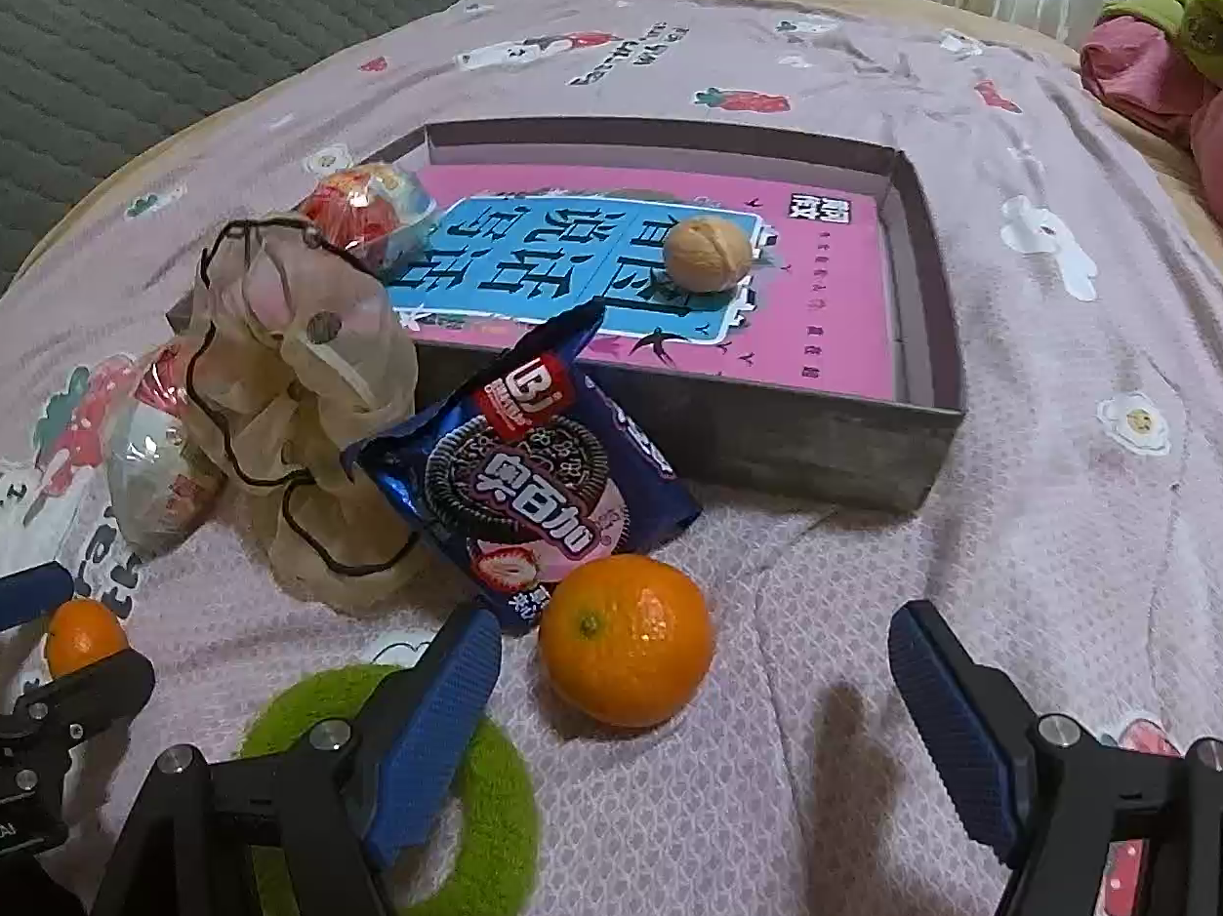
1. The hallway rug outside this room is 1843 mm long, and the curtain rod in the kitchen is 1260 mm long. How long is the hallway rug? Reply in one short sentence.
The hallway rug is 1843 mm long.
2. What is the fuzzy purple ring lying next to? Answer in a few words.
The ring is green, beside a citrus fruit
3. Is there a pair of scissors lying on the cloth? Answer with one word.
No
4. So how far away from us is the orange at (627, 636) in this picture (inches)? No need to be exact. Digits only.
5
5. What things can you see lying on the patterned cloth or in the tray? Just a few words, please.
Citrus fruits, snack packet, walnut, mesh pouch, fuzzy ring, wrapped round items, box lid
